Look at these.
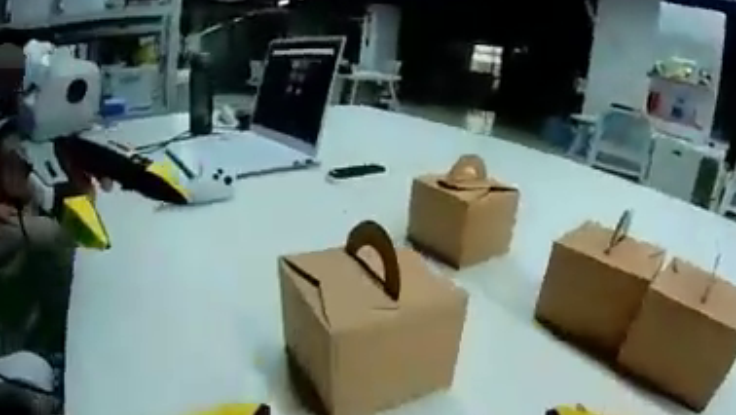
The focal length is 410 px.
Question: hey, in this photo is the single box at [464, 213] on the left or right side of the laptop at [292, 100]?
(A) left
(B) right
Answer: B

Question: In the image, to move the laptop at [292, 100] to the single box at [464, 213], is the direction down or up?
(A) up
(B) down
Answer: B

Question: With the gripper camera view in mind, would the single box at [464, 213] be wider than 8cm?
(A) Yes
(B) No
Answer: A

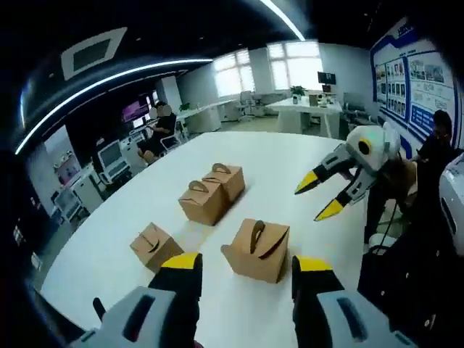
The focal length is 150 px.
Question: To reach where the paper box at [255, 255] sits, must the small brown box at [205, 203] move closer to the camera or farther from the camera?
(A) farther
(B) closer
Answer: B

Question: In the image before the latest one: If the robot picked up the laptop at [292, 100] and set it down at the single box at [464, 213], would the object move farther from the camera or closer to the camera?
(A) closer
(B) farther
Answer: A

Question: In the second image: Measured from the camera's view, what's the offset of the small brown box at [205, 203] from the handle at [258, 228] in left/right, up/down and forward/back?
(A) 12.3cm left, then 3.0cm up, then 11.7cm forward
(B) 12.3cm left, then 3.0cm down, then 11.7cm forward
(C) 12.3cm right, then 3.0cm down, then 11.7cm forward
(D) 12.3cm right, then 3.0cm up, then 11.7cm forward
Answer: A

